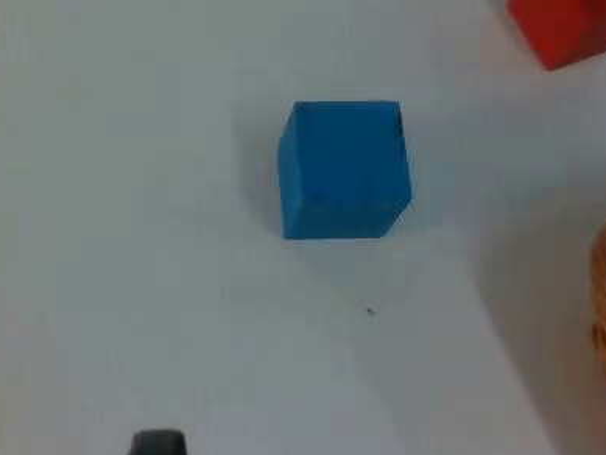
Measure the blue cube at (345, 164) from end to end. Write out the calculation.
Actual size ≈ 6.5 cm
Opposite edges: (345, 102), (345, 239)
Size in the image = 239 − 102 = 137 px
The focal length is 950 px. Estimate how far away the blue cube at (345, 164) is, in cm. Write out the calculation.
Distance = focal length × actual size / size in the image = 950 × 6.5 / 137 = 45.1 cm
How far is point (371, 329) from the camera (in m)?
0.443
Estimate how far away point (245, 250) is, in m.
0.454
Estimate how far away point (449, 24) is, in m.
0.513
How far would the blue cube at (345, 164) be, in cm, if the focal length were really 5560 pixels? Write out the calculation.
Distance = focal length × actual size / size in the image = 5560 × 6.5 / 137 = 263.8 cm
